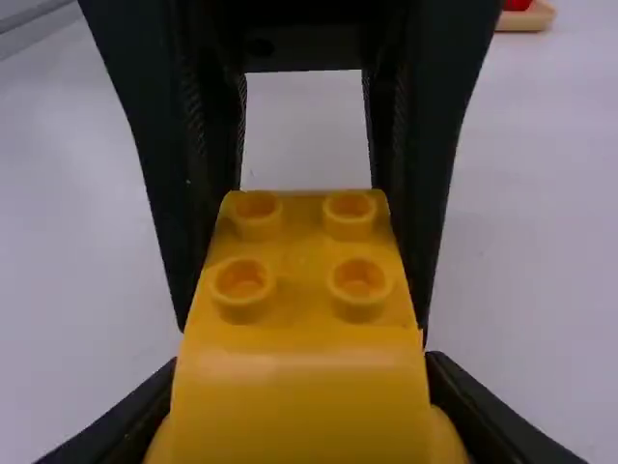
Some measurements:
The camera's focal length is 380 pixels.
Hey, is the studded block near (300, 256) within 2 cm of your fingertips right now? (Y/N)

N

